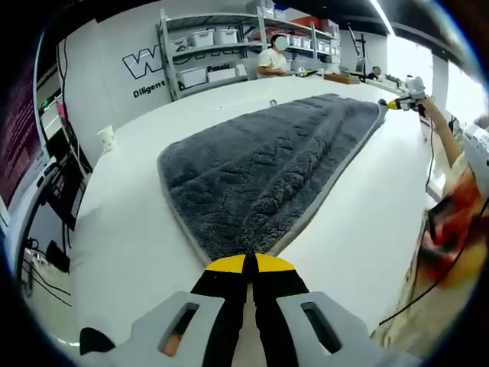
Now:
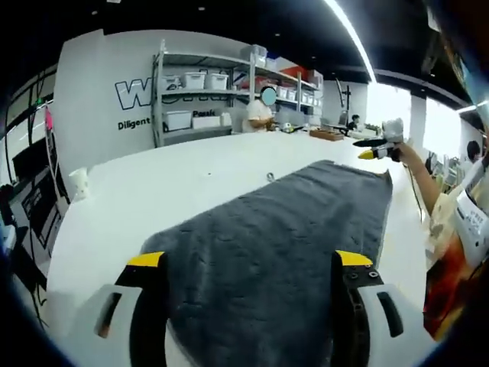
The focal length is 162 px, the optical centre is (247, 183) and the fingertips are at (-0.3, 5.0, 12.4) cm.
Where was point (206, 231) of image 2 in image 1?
[210, 135]
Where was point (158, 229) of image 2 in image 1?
[174, 143]
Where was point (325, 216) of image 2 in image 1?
[313, 125]
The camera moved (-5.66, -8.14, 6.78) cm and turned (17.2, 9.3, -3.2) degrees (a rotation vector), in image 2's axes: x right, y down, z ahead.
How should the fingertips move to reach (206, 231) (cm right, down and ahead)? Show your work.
Match in image 1: (210, 135)
Lens distortion: too large to triangulate
Depth: about 24.1 cm
Right of the camera: about -6.4 cm
Down from the camera: about 7.6 cm
From the fingertips = (right, down, depth) - fingertips = (-6.4, 7.6, 24.1) - (-0.3, 5.0, 12.4) = (-6.1, 2.6, 11.7) cm
Between the fingers? no
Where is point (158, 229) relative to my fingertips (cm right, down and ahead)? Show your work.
Match in image 1: (174, 143)
Lens distortion: too large to triangulate
Depth: about 24.6 cm
Right of the camera: about -15.7 cm
Down from the camera: about 8.2 cm
From the fingertips = (right, down, depth) - fingertips = (-15.7, 8.2, 24.6) - (-0.3, 5.0, 12.4) = (-15.4, 3.2, 12.2) cm
Between the fingers? no
